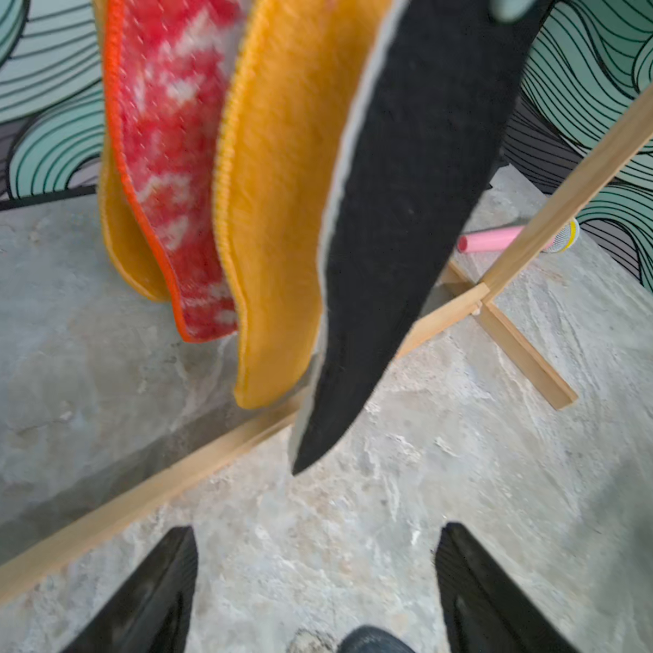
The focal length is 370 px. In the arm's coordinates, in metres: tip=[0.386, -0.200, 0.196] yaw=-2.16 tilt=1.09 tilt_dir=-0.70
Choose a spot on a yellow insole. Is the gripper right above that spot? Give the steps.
Yellow insole: at (308, 39)
Where the gripper would land: (256, 581)
Error right in the picture ≈ -0.015 m (measured in the arm's xy plane; from this camera angle, the point appears right of the landing spot)
Error up in the picture ≈ 0.107 m
Picture right, in the arm's axes = (cos(yaw), sin(yaw)) = (cos(-2.16), sin(-2.16)) = (-0.556, -0.831)
Picture up, in the arm's axes = (-sin(yaw), cos(yaw)) = (0.831, -0.556)
Move = error right · picture right + error up · picture up = -0.015 · (-0.556, -0.831) + 0.107 · (0.831, -0.556) = (0.097, -0.047) m
New position = tip + move = (0.386, -0.200) + (0.097, -0.047) = (0.483, -0.247) m
Length of the move = √(0.097² + (-0.047)²) = 0.108 m
Lined up (within 0.02 m)? 0.108 ≥ 0.02, so no
